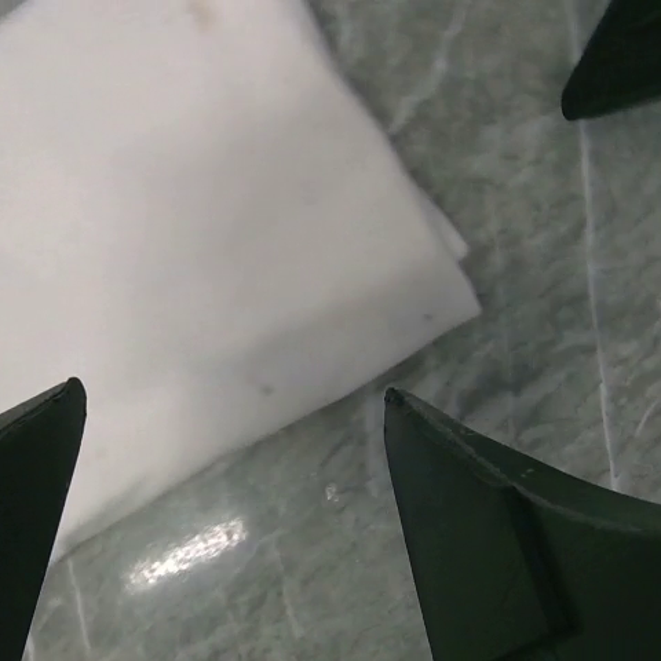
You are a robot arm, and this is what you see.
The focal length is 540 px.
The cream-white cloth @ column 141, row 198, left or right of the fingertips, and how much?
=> Lining my fingers up with the cream-white cloth @ column 141, row 198 takes a sideways move of 0.045 m left.
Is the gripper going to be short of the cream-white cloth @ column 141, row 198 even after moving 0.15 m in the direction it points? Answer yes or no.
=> no
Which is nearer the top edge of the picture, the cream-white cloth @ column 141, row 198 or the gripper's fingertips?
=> The cream-white cloth @ column 141, row 198 is closer to the top edge than the gripper's fingertips.
